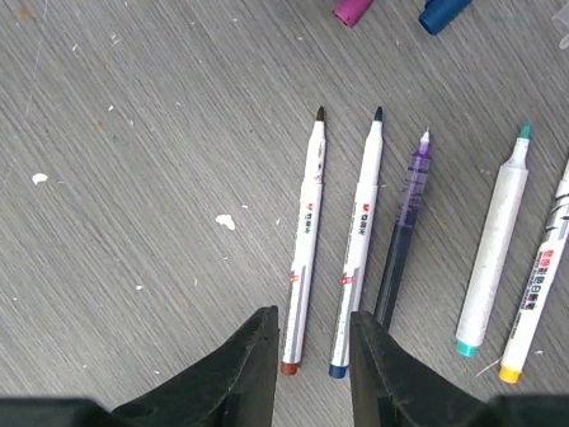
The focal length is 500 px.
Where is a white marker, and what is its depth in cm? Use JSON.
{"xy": [372, 153], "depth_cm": 23.4}
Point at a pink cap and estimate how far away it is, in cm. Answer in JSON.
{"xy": [353, 9], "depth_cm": 22.1}
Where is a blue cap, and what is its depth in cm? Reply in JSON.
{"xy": [448, 0], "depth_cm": 21.4}
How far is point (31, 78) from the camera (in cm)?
25.8
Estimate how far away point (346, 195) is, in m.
0.246
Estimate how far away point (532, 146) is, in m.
0.229
